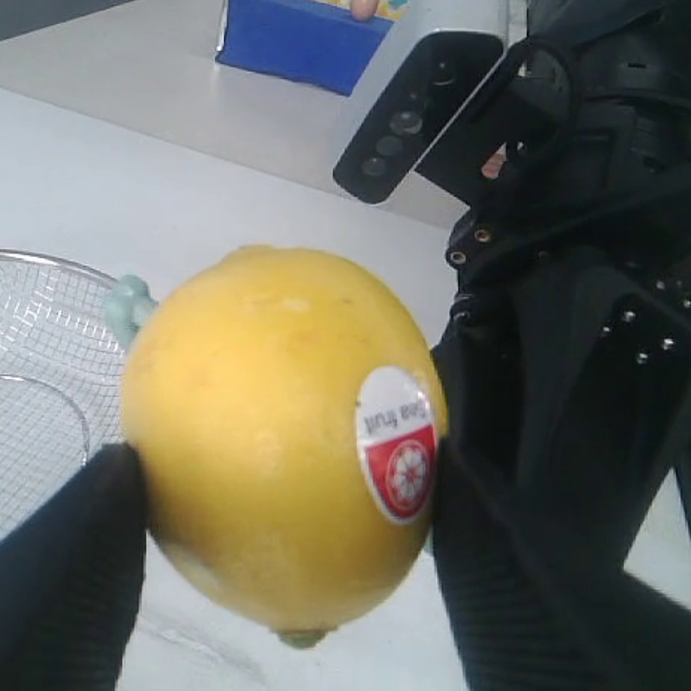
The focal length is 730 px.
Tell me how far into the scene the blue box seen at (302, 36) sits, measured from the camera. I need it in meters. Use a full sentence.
Looking through the camera, the blue box seen at (302, 36) is about 1.06 meters away.
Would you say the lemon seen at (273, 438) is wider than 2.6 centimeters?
Yes
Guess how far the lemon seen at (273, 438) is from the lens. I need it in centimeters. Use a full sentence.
The estimated depth of the lemon seen at (273, 438) from the camera is 10 centimeters.
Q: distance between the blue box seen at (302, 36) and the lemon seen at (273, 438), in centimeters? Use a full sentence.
Between the blue box seen at (302, 36) and the lemon seen at (273, 438), the distance is 104 centimeters.
